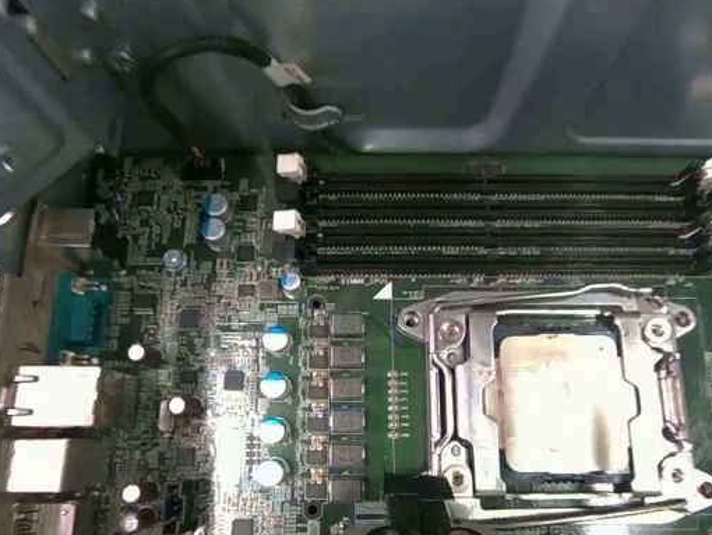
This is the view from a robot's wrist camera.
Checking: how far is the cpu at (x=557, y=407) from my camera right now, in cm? About 17.2 centimeters
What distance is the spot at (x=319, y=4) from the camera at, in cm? About 14.6 centimeters
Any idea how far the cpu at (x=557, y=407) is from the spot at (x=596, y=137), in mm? About 98 millimeters
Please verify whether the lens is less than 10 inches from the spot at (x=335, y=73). Yes
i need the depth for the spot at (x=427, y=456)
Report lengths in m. About 0.176 meters
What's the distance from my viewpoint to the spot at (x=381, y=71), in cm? About 17.1 centimeters
